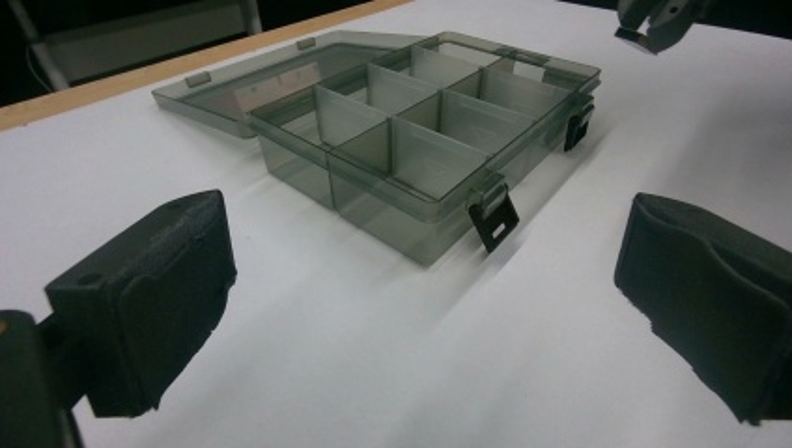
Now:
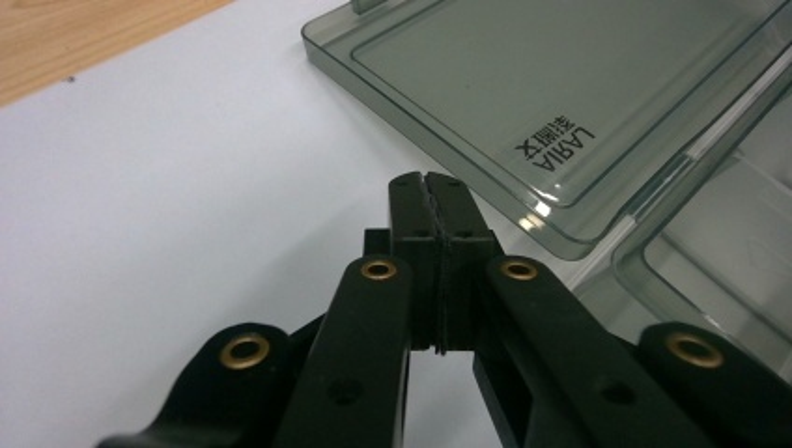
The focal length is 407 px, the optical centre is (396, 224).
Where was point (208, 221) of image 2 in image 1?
[82, 164]
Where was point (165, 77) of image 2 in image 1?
[76, 120]
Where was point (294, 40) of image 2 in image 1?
[153, 101]
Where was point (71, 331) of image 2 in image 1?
out of view
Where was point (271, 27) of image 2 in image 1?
[142, 98]
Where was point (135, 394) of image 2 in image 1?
[20, 220]
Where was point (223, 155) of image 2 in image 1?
[99, 143]
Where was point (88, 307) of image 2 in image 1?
[5, 196]
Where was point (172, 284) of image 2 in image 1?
[55, 185]
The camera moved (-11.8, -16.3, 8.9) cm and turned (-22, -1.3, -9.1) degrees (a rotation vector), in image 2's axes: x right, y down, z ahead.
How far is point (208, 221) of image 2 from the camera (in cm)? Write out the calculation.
Match in image 1: (82, 164)
Lens distortion: small
Corrected for the turn = (82, 164) rotated by (22, 1.3, 9.1) degrees = (73, -71)
Shift in y = -71 - 221 = -292 px
Pixels from centre = -71 - 224 = -295 px
Depth = (focal length * move down - pixels from centre * move ahead) / shift = (407 * (-16.3) - (-295) * 8.9) / (-292) = (-6634.1 - (-2625.5)) / (-292) = -4008.6 / (-292) = 13.7 cm
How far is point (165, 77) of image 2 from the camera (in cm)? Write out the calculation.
Match in image 1: (76, 120)
Lens distortion: small
Corrected for the turn = (76, 120) rotated by (22, 1.3, 9.1) degrees = (58, -136)
Shift in y = -136 - 77 = -213 px
Pixels from centre = -136 - 224 = -360 px
Depth = (focal length * move down - pixels from centre * move ahead) / shift = (407 * (-16.3) - (-360) * 8.9) / (-213) = (-6634.1 - (-3204)) / (-213) = -3430.1 / (-213) = 16.1 cm
